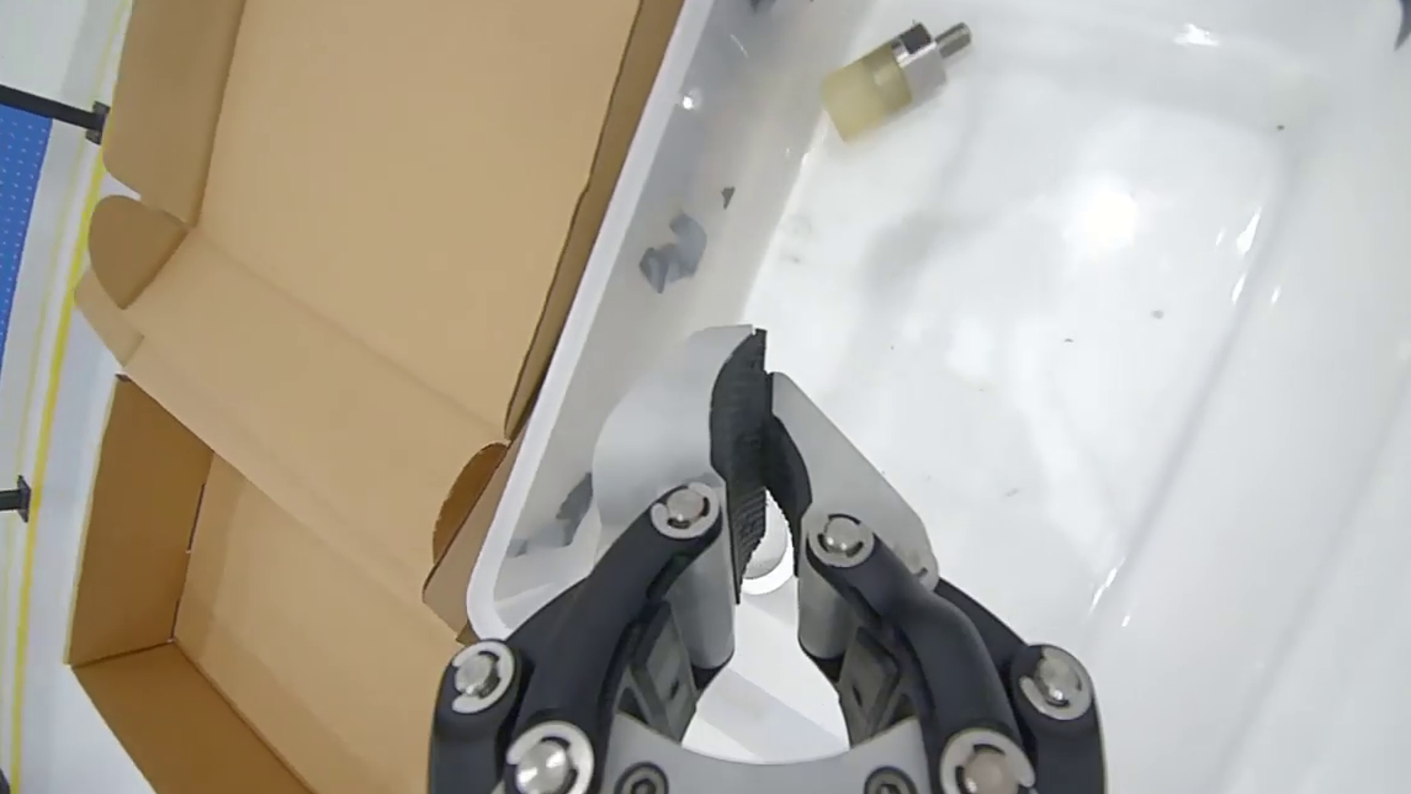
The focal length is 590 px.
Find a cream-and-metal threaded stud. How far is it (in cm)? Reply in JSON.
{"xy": [894, 78], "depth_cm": 22.2}
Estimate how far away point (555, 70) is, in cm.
23.3
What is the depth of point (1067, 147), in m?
0.218
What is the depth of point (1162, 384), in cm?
20.5
